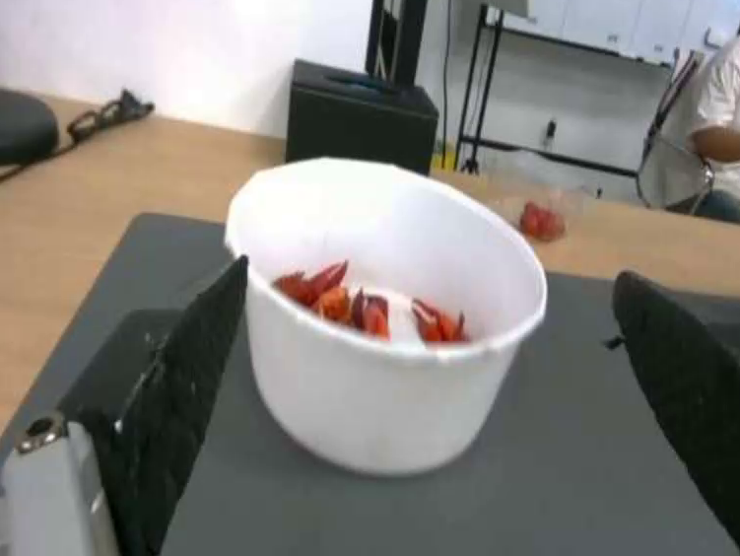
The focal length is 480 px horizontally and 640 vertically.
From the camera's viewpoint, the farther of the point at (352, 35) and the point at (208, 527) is the point at (352, 35).
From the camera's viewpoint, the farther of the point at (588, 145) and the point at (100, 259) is the point at (588, 145).
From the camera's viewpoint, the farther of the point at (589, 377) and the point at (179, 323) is the point at (589, 377).
